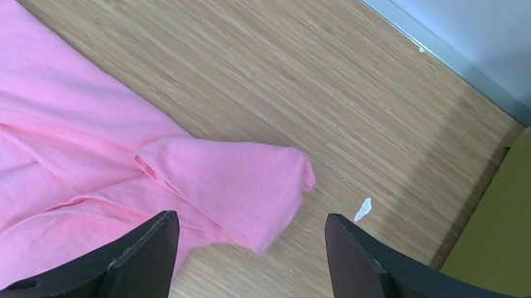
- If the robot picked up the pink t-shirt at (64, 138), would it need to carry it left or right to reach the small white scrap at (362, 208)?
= right
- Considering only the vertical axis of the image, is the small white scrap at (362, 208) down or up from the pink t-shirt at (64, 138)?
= down
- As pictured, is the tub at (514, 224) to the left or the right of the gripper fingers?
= right
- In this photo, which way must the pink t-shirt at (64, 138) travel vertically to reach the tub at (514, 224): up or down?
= down
